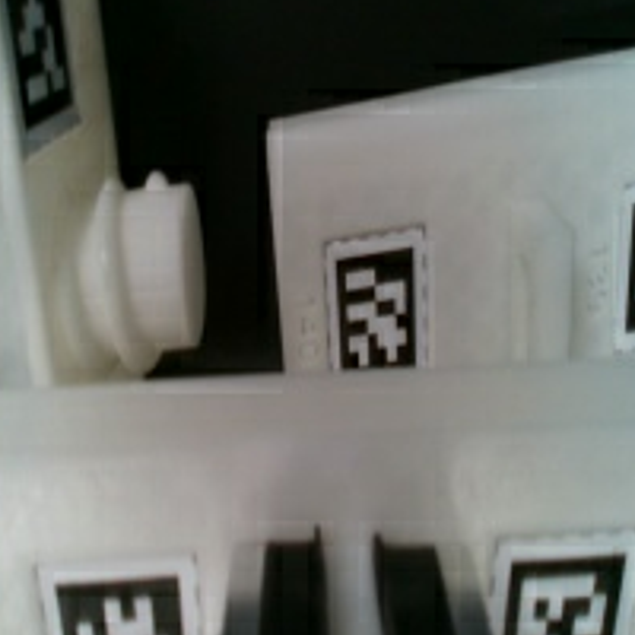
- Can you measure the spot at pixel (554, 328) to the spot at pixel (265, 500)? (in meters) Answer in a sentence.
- As the crow flies, the spot at pixel (554, 328) to the spot at pixel (265, 500) is 0.075 m.
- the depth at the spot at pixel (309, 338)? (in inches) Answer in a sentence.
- From the viewpoint of this photo, the spot at pixel (309, 338) is 5.3 in away.
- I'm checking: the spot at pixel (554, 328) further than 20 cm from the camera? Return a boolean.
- false
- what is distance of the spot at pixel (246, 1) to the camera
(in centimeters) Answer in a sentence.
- The camera sees the spot at pixel (246, 1) at a depth of 12.7 cm.
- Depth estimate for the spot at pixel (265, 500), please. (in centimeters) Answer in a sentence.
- The spot at pixel (265, 500) has a depth from the camera of 7.2 cm.
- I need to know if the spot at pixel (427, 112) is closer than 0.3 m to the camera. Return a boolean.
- true
